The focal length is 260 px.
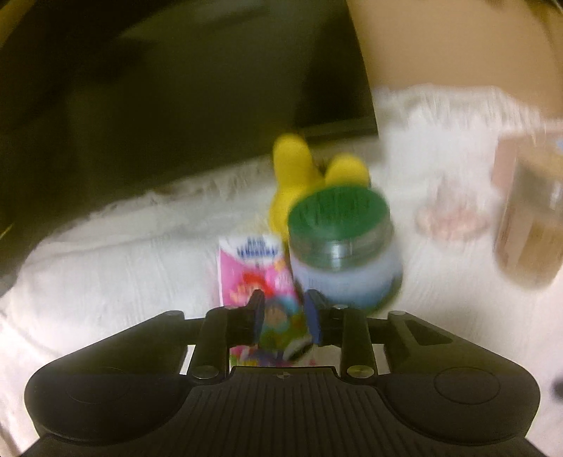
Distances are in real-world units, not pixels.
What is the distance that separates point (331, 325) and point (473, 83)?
42.7 cm

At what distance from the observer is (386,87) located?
31.5 centimetres

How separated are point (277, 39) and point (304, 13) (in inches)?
1.39

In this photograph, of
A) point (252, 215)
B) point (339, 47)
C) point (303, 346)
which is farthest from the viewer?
point (252, 215)

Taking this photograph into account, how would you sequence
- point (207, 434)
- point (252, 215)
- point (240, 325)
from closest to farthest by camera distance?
point (207, 434)
point (240, 325)
point (252, 215)

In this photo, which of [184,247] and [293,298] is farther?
[184,247]

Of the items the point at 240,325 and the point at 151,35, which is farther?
the point at 151,35

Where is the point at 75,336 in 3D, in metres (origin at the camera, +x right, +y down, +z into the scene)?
(-0.233, 0.119, 0.210)

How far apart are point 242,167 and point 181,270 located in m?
0.15

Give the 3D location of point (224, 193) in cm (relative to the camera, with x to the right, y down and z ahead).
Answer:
(-7.4, -4.9, 33.1)

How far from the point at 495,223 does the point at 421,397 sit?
24.8cm

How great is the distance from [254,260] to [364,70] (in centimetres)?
19.1

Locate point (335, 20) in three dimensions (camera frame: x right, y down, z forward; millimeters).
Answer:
(47, -184, 171)

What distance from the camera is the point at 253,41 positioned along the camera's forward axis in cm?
19.0

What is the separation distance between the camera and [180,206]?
322mm

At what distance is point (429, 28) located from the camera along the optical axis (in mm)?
241

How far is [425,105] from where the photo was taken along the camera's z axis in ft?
0.87

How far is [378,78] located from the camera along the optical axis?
308mm

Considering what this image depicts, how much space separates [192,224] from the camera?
0.29 m

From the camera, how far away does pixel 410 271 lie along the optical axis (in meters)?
0.20

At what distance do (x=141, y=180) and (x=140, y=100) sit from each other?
0.10 metres

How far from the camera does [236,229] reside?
0.26 m

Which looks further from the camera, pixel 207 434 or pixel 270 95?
pixel 270 95
